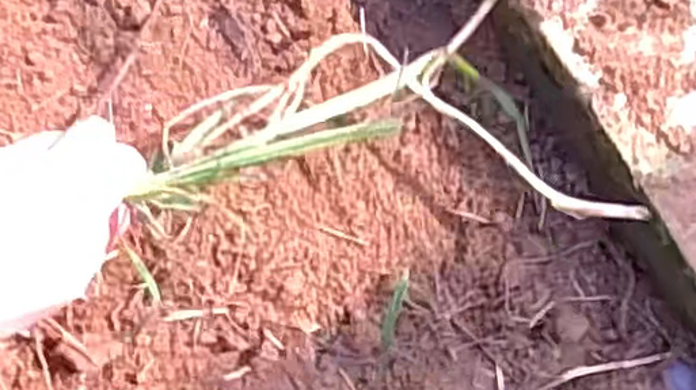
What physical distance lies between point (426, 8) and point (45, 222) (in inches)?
9.87

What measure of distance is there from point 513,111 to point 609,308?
124 millimetres

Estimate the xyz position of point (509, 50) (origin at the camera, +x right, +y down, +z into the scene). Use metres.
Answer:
(0.090, -0.080, 0.506)

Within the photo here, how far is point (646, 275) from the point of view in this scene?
0.510 meters

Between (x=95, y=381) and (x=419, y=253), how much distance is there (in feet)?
0.629

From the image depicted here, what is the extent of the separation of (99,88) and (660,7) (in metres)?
0.293

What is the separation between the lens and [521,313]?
0.500 meters

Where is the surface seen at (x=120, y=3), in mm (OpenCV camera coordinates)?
(-121, -101, 475)

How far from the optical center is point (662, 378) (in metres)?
0.502

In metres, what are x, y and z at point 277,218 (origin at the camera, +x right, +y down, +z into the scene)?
(-0.039, 0.013, 0.486)

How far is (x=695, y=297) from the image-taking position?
46.8 centimetres

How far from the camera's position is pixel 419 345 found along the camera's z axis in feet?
1.630

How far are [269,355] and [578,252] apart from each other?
18.6 cm

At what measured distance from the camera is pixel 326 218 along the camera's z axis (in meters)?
0.494

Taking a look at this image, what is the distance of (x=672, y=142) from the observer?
45.8cm

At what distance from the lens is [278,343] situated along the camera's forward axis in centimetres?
48.4

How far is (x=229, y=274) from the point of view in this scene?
47.5 centimetres
